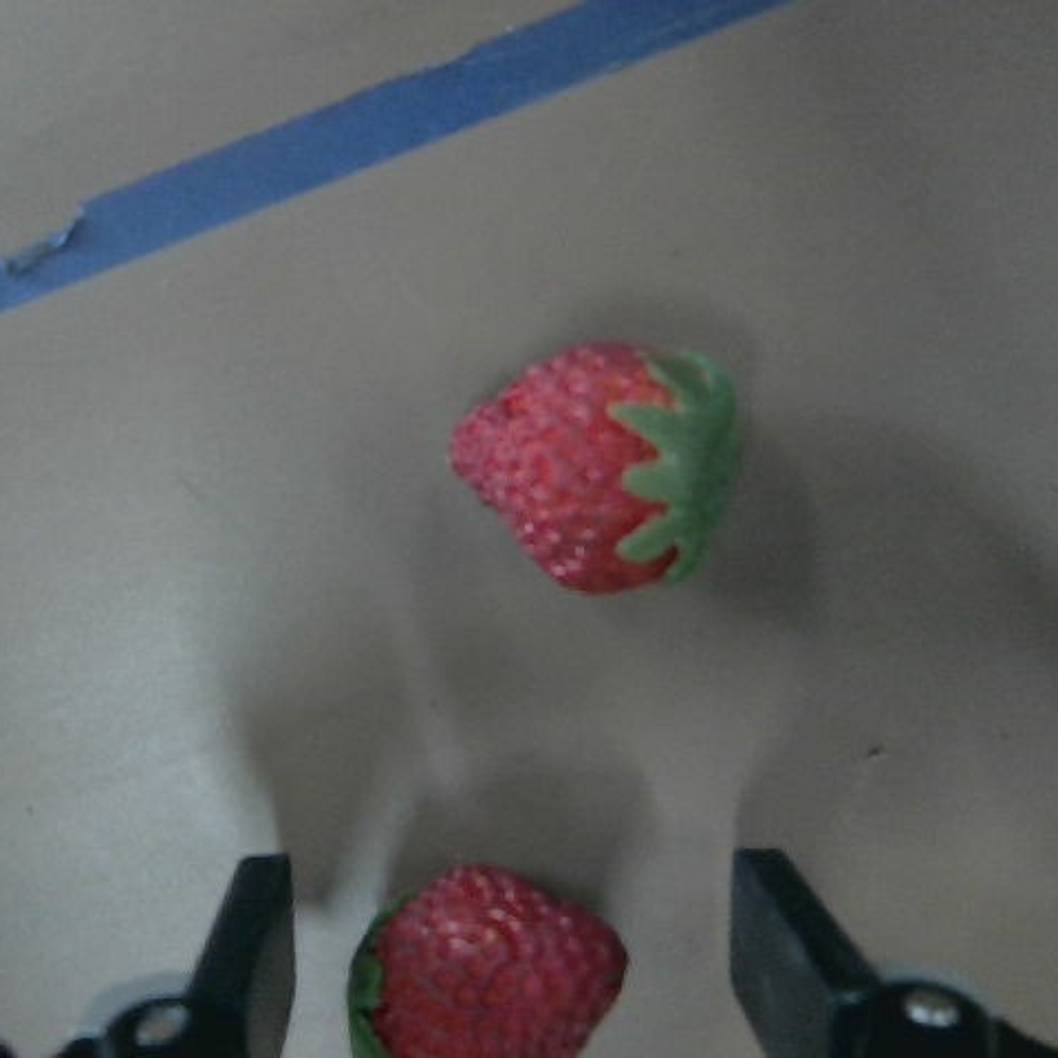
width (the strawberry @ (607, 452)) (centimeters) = 3.2
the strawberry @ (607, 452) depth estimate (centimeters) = 11.9
